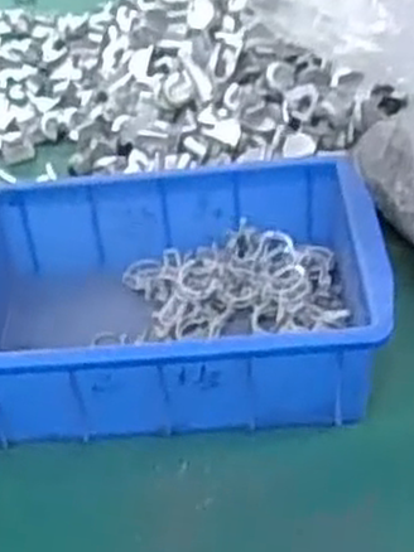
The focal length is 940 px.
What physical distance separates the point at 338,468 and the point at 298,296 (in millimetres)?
107

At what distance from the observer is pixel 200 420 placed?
0.511 metres

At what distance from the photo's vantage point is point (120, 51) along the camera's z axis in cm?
81.5

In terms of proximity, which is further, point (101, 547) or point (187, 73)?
point (187, 73)

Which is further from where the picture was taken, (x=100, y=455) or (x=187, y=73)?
(x=187, y=73)

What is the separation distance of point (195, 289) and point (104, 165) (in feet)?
0.602

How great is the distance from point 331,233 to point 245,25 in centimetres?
23.1

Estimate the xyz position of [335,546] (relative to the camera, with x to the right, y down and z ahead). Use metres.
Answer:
(0.065, 0.137, 0.466)

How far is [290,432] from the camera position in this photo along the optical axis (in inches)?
20.28

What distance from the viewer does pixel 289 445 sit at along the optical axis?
0.511 metres

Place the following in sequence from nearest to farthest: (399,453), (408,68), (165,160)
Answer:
(399,453)
(408,68)
(165,160)

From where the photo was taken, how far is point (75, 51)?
86.1 centimetres

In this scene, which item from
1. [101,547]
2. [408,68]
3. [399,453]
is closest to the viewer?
[101,547]

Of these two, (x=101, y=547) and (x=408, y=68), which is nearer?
(x=101, y=547)

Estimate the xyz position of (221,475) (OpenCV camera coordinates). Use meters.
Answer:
(0.008, 0.107, 0.494)

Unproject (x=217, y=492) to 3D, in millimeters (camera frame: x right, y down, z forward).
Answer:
(6, 114, 486)

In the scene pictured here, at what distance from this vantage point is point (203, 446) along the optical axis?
50.9cm

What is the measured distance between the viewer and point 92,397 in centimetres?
49.8

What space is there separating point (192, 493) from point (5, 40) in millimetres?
585

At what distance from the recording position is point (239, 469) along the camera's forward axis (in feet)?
1.633

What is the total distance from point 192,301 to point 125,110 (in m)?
0.241

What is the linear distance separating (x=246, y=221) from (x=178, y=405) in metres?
0.157

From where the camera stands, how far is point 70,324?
604 millimetres
